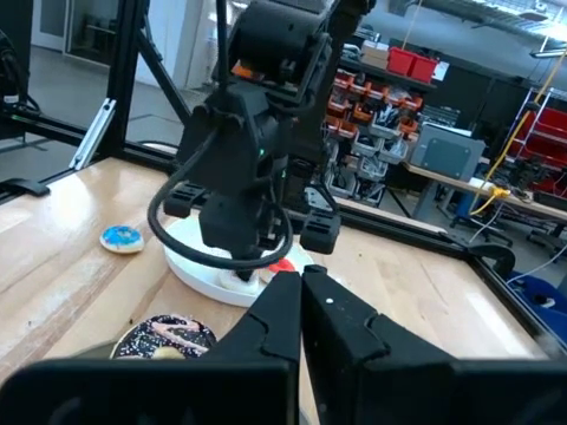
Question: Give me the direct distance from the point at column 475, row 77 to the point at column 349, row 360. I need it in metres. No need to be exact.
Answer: 4.18 m

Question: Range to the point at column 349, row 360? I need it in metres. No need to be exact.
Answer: 0.06 m

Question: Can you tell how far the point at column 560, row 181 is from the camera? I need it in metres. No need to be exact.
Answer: 3.66 m

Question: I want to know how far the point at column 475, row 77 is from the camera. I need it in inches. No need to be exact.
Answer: 143 in

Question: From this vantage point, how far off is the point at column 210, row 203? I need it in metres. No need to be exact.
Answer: 0.33 m

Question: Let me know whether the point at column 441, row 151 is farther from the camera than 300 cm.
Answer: nope

